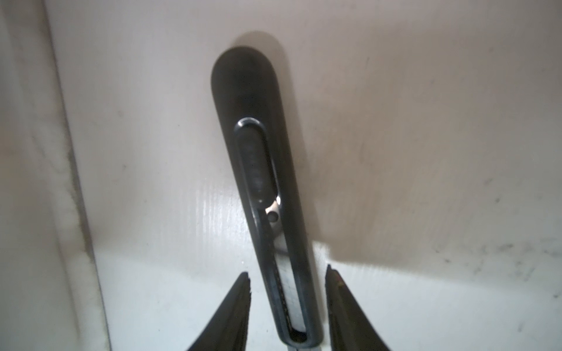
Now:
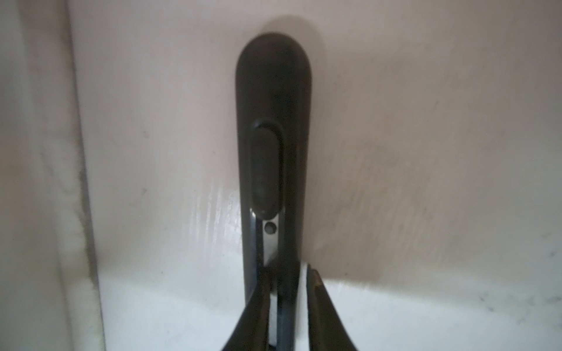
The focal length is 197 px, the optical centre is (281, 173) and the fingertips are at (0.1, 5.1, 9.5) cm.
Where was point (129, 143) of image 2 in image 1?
[107, 123]
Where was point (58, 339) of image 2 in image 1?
[61, 308]
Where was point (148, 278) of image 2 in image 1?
[136, 250]
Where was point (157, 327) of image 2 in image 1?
[149, 297]
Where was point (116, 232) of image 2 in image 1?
[104, 208]
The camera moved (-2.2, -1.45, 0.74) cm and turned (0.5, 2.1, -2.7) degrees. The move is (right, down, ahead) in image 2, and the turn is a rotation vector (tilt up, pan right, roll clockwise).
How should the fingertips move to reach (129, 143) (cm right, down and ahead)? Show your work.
Match in image 1: (107, 123)
Lens distortion: small
Without the rotation = (107, 123) rotated by (-0.5, -2.1, 2.7) degrees = (97, 115)
Shift in x = 97 - 129 = -32 px
Pixels from centre = 97 - 281 = -184 px
Depth = (focal length * move right - pixels from centre * move ahead) / shift = (197 * (-2.2) - (-184) * 0.74) / (-32) = (-433.4 - (-136.16)) / (-32) = -297.24 / (-32) = 9.3 cm
Right of the camera = (x - centre x) * depth / focal length = (129 - 281) * 9.3 / 197 = -7.2 cm
Down from the camera = (y - centre y) * depth / focal length = (143 - 173) * 9.3 / 197 = -1.4 cm
Offset = (right, down, depth) - fingertips = (-7.2, -1.4, 9.3) - (0.1, 5.1, 9.5) = (-7.3, -6.5, -0.2) cm
If I closed now, would that point be between the fingertips? no
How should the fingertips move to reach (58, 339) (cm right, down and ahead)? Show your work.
Match in image 1: (61, 308)
Lens distortion: small
Without the rotation = (61, 308) rotated by (-0.5, -2.1, 2.7) degrees = (36, 305)
Shift in y = 305 - 339 = -34 px
Pixels from centre = 305 - 173 = 132 px
Depth = (focal length * move down - pixels from centre * move ahead) / shift = (197 * (-1.45) - 132 * 0.74) / (-34) = (-285.65 - 97.68) / (-34) = -383.33 / (-34) = 11.3 cm
Right of the camera ~ -12.8 cm
Down from the camera ~ 8.9 cm
Offset = (right, down, depth) - fingertips = (-12.8, 8.9, 11.3) - (0.1, 5.1, 9.5) = (-12.9, 3.8, 1.8) cm
If I closed now, would that point be between the fingertips? no
